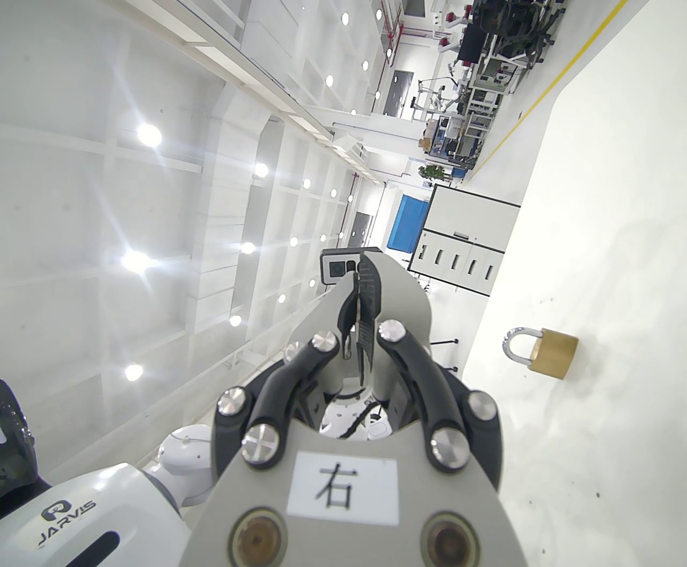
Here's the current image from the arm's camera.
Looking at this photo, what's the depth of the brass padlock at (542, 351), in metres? Its depth is about 0.240 metres.
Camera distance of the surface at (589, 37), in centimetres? It's 189.4 centimetres away.
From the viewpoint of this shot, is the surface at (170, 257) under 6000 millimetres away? Yes.
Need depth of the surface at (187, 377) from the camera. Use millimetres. The depth is 3920 millimetres.
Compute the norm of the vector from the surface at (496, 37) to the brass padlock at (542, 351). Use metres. roughly 5.056 metres
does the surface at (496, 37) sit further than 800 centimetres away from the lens No.
